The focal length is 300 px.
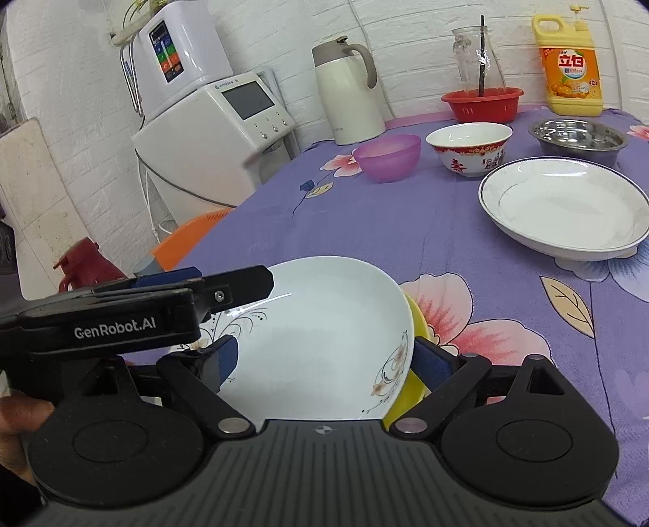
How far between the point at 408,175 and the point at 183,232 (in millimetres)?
671

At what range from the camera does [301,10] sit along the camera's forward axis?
22.94 inches

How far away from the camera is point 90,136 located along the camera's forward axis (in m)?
0.69

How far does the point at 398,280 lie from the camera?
232 mm

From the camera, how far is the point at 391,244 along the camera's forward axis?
10.84 inches

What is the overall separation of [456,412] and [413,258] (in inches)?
7.59

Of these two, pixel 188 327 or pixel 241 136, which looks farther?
pixel 241 136

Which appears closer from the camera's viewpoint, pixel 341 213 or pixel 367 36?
pixel 341 213

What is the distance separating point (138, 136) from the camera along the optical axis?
29.13 inches

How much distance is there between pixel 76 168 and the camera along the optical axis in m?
0.66

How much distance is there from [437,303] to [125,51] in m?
0.93

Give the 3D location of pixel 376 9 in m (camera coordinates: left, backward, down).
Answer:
(-0.123, -0.530, -0.617)

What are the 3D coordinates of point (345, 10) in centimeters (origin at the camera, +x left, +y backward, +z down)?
(-5.0, -55.4, -63.2)

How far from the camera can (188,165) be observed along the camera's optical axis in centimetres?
74.8

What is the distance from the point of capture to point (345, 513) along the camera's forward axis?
3.4 cm

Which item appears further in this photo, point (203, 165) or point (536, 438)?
point (203, 165)

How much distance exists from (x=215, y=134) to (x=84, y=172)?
0.49 metres
